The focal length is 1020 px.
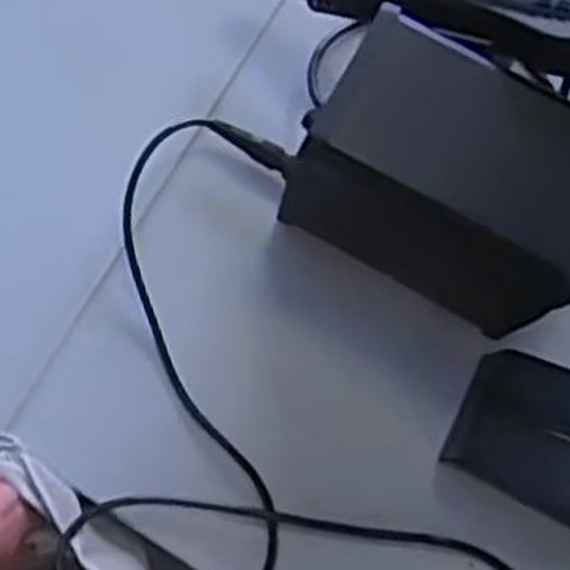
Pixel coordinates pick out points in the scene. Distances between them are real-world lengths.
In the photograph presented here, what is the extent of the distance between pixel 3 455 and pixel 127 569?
0.096 metres

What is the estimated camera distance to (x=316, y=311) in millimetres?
642

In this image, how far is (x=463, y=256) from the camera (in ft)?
1.883

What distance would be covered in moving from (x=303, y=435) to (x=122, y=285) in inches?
5.66

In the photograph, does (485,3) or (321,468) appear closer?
(485,3)

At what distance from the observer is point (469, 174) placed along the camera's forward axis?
52.8cm

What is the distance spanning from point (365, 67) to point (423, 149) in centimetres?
5.2

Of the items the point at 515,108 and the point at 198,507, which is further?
the point at 198,507

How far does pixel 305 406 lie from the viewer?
0.626 m

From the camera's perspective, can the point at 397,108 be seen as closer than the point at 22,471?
Yes

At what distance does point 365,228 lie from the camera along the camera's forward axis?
601mm

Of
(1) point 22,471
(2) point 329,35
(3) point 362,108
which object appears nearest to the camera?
(3) point 362,108

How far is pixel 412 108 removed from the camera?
532 millimetres

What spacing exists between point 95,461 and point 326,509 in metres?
0.136

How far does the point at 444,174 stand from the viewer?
52.6 centimetres

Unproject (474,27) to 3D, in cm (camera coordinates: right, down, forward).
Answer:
(9.8, -13.5, 54.5)

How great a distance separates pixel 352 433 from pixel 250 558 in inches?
3.64

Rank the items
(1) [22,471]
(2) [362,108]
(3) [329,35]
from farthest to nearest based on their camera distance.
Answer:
(3) [329,35]
(1) [22,471]
(2) [362,108]

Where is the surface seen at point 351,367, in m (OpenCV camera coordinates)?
(0.038, 0.048, 0.633)

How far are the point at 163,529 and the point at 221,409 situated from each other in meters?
0.077

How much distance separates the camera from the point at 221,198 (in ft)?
2.130

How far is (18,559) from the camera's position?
62.9cm

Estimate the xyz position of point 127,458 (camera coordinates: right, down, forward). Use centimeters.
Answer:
(-9.4, 10.2, 61.3)
